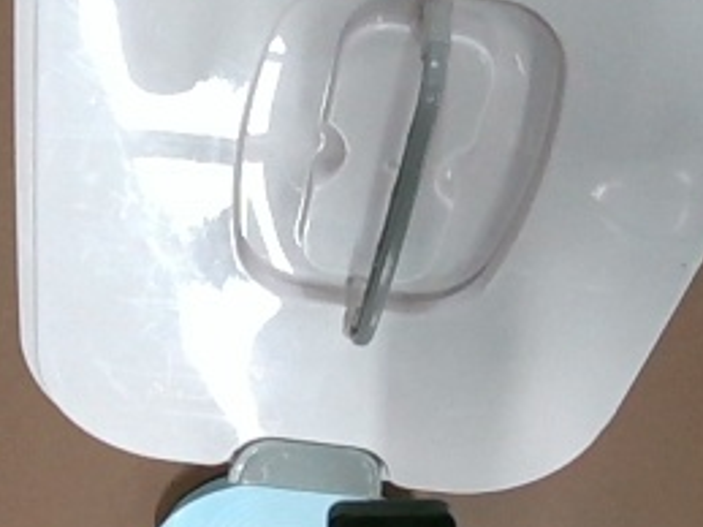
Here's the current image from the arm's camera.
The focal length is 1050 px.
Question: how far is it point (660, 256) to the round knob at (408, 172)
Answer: 115 millimetres

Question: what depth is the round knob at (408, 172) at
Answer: 302 millimetres

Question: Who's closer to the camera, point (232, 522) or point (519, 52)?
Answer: point (519, 52)

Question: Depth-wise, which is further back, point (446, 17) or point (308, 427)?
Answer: point (308, 427)

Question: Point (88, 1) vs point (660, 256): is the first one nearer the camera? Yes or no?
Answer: yes

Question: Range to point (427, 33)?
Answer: 301 millimetres

